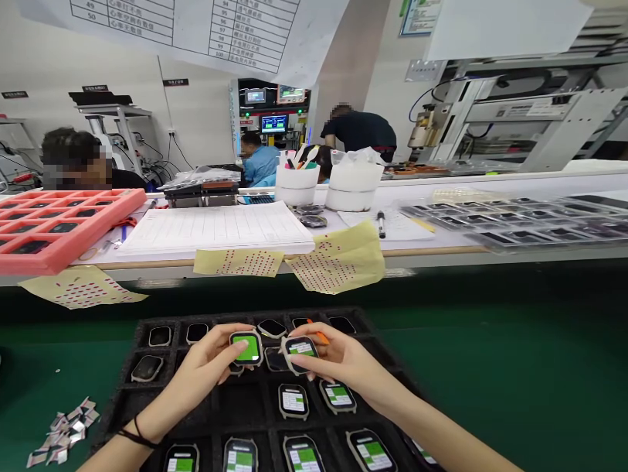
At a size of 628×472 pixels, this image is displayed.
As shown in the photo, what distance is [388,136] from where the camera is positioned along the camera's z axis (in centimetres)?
209.5

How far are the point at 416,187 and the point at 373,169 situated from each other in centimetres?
30.0

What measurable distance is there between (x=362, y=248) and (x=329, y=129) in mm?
2116

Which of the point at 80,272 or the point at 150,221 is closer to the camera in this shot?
the point at 80,272

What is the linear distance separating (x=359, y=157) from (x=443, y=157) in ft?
4.094

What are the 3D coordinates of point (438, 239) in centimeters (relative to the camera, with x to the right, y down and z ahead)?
(17.5, 0.7, 45.7)

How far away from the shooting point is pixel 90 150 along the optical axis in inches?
29.01

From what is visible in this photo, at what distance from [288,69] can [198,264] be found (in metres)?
0.288

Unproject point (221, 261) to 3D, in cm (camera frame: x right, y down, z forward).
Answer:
(-12.3, 4.7, 32.2)

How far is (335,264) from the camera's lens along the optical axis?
38.6 cm

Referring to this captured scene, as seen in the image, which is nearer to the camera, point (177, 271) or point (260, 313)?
point (177, 271)

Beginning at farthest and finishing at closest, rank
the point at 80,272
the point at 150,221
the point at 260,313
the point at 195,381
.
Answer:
the point at 260,313
the point at 150,221
the point at 80,272
the point at 195,381

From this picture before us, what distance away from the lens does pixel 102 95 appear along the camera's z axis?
1.434 metres

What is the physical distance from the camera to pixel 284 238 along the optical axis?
1.297ft

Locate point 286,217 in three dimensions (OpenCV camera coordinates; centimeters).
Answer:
(-5.1, -4.7, 47.6)

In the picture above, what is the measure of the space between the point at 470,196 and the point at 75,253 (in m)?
0.778

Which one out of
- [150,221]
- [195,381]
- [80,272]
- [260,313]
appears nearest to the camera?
[195,381]

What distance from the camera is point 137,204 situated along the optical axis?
1.539ft

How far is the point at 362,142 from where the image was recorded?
6.543ft

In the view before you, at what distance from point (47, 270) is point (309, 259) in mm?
355

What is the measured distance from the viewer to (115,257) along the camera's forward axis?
0.284 meters

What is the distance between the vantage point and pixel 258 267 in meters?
0.355
